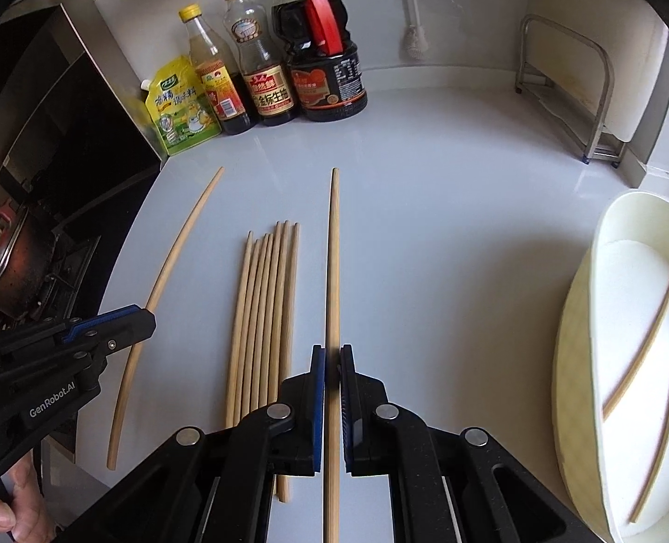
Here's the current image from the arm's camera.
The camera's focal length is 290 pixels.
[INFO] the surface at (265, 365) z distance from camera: 204 mm
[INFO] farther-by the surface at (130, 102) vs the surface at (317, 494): 192 mm
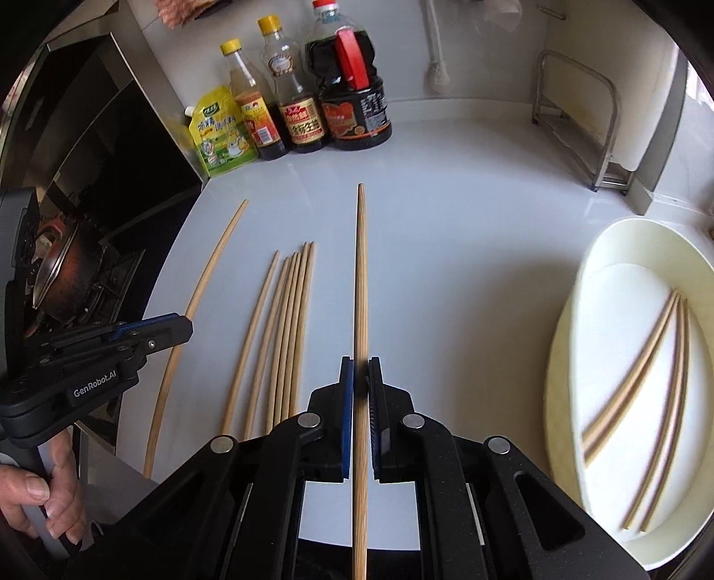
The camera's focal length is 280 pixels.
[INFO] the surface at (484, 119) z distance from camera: 382 mm
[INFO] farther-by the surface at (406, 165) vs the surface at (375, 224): 46 mm
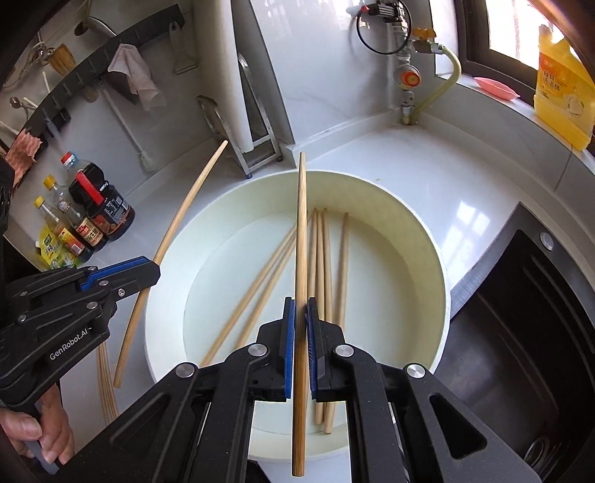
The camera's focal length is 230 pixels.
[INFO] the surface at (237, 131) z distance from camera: 318 mm
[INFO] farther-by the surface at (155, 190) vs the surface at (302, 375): 415 mm
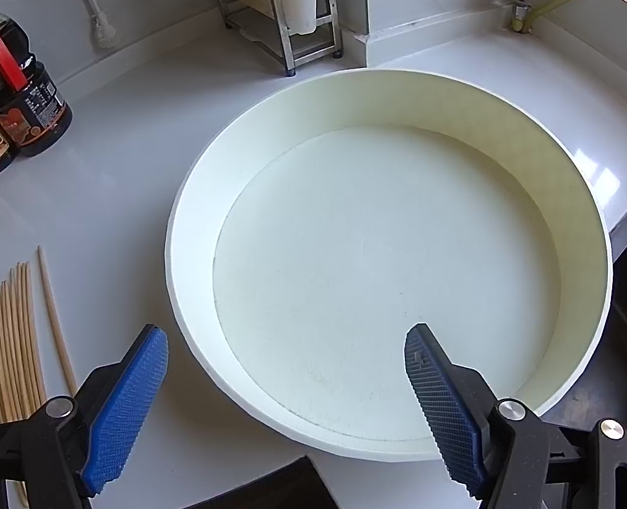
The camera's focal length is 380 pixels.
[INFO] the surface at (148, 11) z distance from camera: 455 mm
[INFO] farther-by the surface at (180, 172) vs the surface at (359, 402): 149 mm
